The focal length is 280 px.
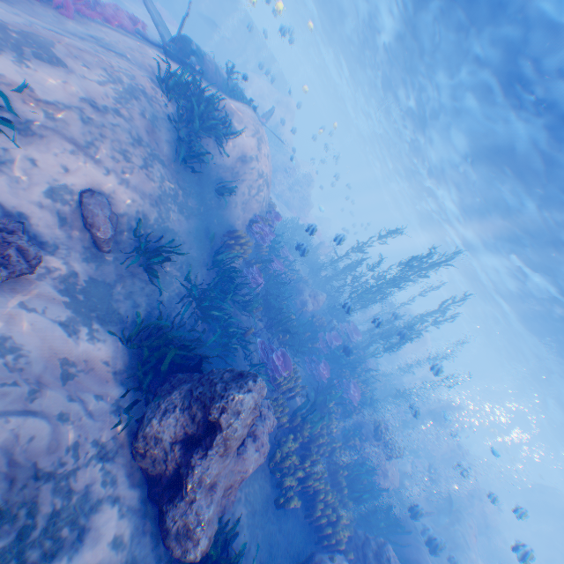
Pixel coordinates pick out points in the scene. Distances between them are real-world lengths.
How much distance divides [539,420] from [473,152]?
4769cm

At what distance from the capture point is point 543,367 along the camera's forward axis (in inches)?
1062

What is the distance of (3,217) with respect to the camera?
478 cm

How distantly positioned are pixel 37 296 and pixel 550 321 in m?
27.7

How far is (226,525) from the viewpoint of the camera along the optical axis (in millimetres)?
5316

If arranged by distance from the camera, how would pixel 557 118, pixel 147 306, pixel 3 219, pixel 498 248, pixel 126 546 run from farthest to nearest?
pixel 498 248
pixel 557 118
pixel 147 306
pixel 3 219
pixel 126 546

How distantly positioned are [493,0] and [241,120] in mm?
9642

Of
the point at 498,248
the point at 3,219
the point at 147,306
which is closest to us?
the point at 3,219

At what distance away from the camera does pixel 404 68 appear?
18.7 meters

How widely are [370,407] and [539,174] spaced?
1303 cm

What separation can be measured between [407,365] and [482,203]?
12.4 metres

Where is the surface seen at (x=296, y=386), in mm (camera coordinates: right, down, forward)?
(523, 3758, 10148)

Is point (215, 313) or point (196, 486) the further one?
point (215, 313)

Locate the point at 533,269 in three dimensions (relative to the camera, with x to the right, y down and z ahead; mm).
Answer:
(15962, -811, 17891)

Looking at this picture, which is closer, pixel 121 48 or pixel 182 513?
pixel 182 513

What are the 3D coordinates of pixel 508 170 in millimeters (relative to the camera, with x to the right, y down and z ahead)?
(11641, -5741, 14523)

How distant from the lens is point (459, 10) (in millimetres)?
11445

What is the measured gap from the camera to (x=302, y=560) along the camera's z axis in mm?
6559

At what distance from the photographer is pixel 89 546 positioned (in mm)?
3479

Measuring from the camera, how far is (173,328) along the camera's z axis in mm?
7164

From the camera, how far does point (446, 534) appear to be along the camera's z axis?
1345 cm

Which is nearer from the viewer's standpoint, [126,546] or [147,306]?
[126,546]

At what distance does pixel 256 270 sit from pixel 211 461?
7.49m
